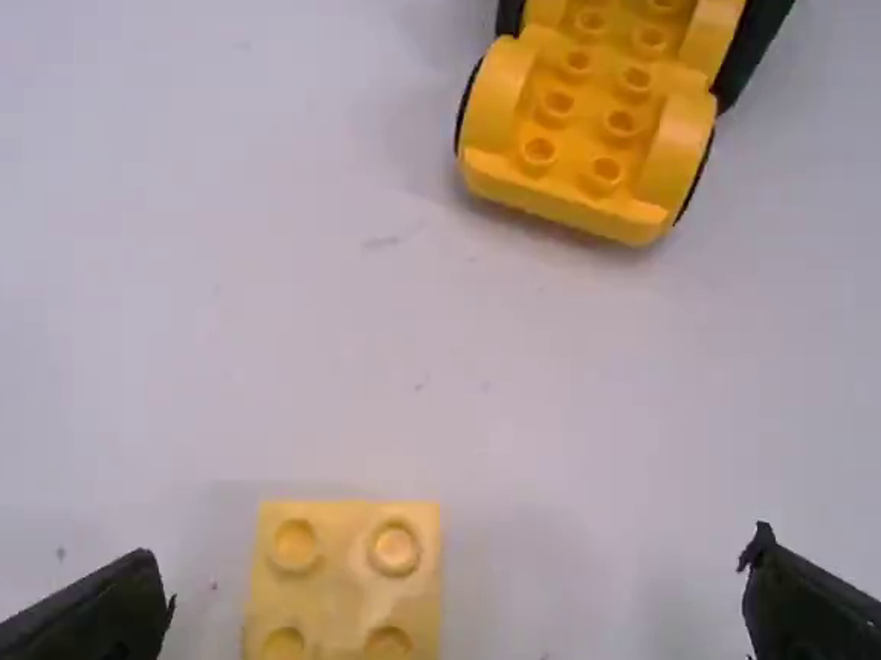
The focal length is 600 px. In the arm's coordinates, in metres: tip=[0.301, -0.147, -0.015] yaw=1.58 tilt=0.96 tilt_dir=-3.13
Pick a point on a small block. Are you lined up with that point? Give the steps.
Small block: at (339, 601)
Going straight down, the gripper lands at: (457, 600)
Gap right in the image ≈ -0.019 m
Gap up in the image ≈ -0.003 m
Image right, in the arm's axes = (cos(yaw), sin(yaw)) = (cos(1.58), sin(1.58)) = (-0.009, 1.000)
Image up, in the arm's axes = (-sin(yaw), cos(yaw)) = (-1.000, -0.009)
Move = gap right × image right + gap up × image up = -0.019 × (-0.009, 1.000) + (-0.003) × (-1.000, -0.009) = (0.003, -0.019) m
New position = tip + move = (0.301, -0.147) + (0.003, -0.019) = (0.304, -0.166) m
Distance to move = √(0.003² + (-0.019)²) = 0.019 m
Lined up (within 0.02 m)? 0.019 < 0.02, so yes
